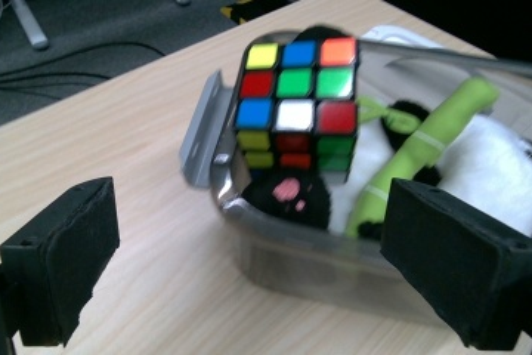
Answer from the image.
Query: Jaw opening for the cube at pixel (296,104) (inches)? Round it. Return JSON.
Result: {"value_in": 2}
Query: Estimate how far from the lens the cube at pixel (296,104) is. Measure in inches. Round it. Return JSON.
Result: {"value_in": 6}
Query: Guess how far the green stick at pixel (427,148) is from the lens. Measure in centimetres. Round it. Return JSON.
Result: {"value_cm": 17}
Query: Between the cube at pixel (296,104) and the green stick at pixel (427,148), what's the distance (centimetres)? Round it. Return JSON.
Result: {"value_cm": 8}
